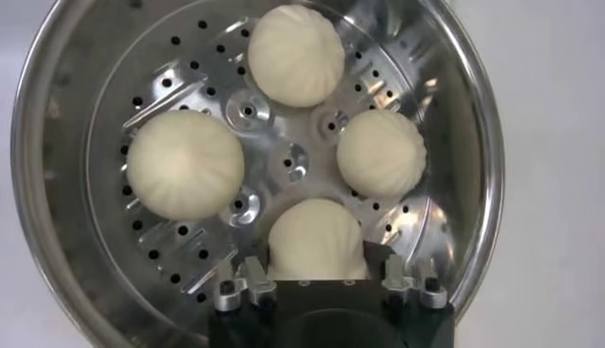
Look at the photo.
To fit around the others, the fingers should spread 7 cm.
